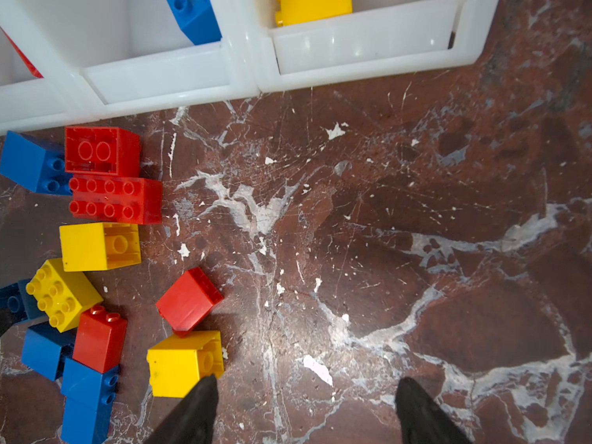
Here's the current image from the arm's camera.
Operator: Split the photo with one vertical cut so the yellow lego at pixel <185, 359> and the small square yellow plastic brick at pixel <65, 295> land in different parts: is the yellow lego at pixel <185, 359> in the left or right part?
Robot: right
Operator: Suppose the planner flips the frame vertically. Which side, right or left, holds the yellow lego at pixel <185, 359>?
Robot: left
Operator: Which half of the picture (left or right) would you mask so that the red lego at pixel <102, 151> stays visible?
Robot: right
